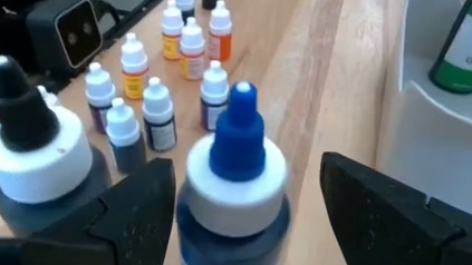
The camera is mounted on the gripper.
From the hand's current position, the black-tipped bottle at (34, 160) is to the left.
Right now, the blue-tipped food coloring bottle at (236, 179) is 2 cm from the gripper tips.
